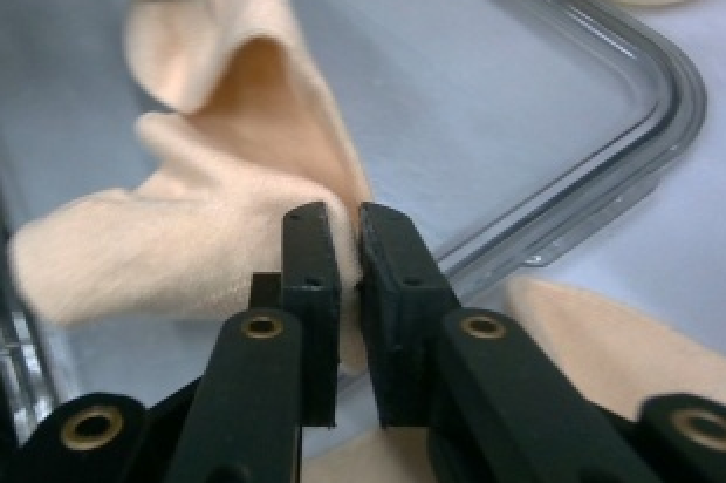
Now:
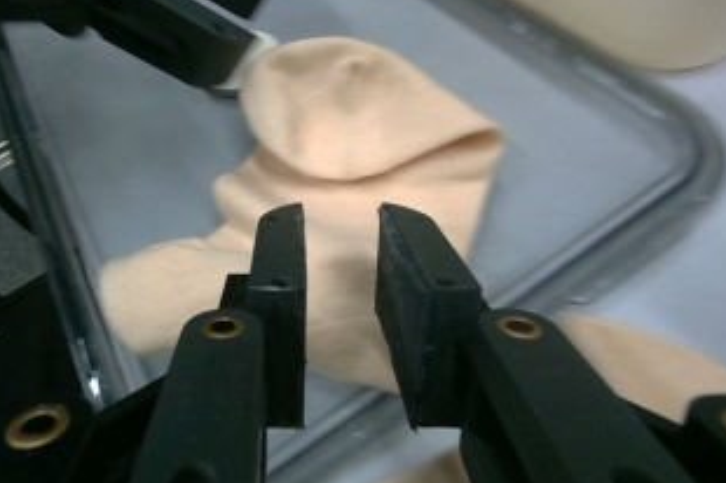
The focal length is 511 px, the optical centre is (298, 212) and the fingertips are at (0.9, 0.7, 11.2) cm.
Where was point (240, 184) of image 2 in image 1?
[167, 123]
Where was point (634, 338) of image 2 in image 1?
[588, 304]
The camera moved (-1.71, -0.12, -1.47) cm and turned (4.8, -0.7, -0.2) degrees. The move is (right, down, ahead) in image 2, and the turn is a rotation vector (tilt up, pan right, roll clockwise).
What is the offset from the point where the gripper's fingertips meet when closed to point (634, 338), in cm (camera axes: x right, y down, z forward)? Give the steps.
Same point in image 1: (588, 304)
Lens distortion: small, but the point shifts too little to triangulate reliably
Depth ≈ 11.9 cm
Right of the camera = (x - centre x) · depth / focal length = (634 - 298) · 11.9 / 511 = 7.8 cm
Down from the camera = (y - centre y) · depth / focal length = (338 - 212) · 11.9 / 511 = 2.9 cm
From the fingertips = (right, down, depth) - fingertips = (7.8, 2.9, 11.9) - (0.9, 0.7, 11.2) = (6.9, 2.2, 0.7) cm
Would closing now pinch that exact spot? no
